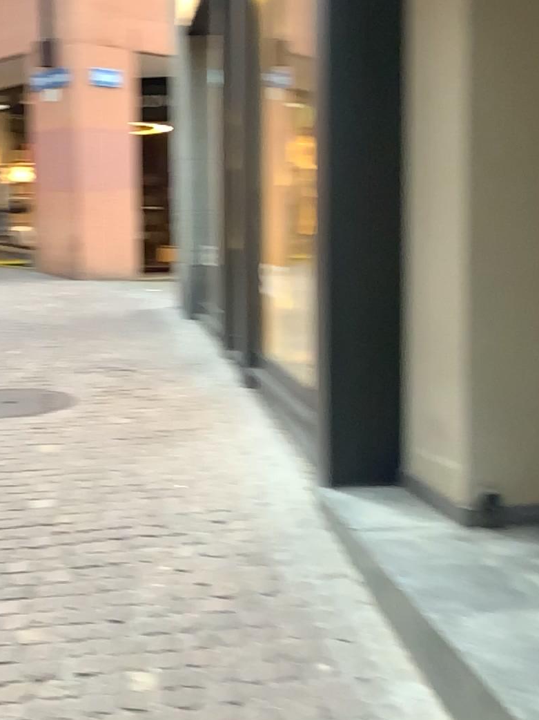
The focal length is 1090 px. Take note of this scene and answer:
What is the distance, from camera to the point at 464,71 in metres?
3.46

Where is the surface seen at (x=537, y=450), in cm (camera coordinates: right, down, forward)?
(85, 28, 360)

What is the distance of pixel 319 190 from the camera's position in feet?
13.2

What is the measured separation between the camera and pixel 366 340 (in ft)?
13.2

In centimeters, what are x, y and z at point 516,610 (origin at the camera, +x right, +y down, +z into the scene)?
(60, 61, 277)

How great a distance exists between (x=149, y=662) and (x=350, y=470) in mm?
1467

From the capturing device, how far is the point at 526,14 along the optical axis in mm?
3445

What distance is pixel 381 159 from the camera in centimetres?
398

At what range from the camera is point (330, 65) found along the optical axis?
12.9 feet

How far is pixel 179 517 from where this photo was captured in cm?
394

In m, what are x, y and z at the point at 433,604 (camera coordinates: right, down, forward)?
(0.41, 0.62, 2.84)

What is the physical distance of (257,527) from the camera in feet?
12.6

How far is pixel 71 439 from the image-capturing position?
16.2ft
